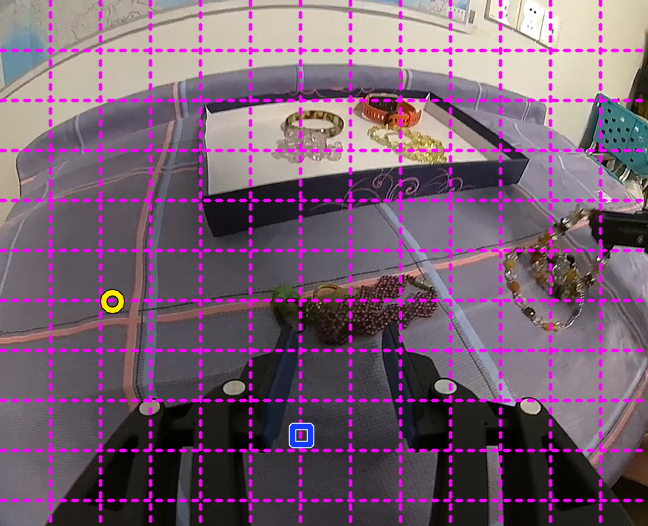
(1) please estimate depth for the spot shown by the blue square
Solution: 105 millimeters
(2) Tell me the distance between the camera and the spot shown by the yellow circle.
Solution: 138 millimeters
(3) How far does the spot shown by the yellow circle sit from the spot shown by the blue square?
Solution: 129 millimeters
